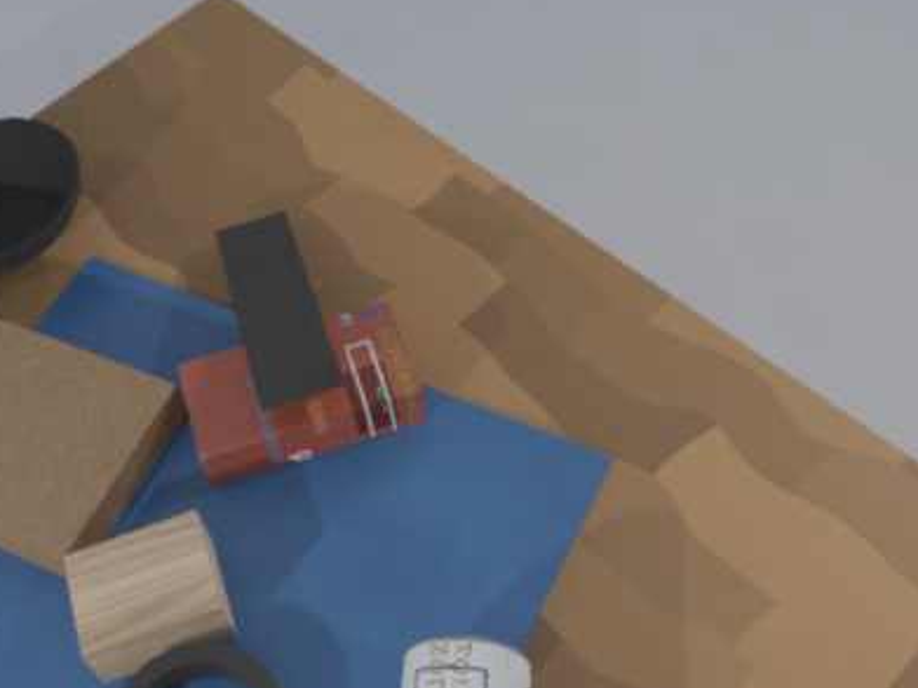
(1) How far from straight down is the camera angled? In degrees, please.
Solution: 34
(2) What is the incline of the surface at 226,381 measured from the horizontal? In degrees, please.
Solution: 0
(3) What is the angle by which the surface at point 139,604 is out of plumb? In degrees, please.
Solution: 90
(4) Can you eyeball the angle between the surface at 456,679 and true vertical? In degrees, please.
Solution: 87
